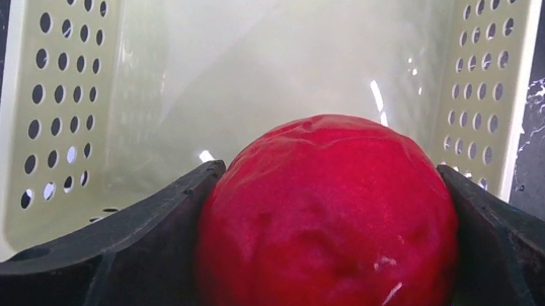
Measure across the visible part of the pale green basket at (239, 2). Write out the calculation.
True size ≈ 20.9 cm
Edge pixels: (5, 67), (529, 67)
Apparent size = 529 - 5 = 524 px
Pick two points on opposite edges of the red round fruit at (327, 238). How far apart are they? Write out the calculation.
True size ≈ 6.3 cm
Edge pixels: (199, 238), (456, 238)
Apparent size = 456 - 199 = 257 px
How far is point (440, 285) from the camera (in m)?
0.100
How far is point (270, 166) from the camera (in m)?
0.103
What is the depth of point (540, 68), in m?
0.274
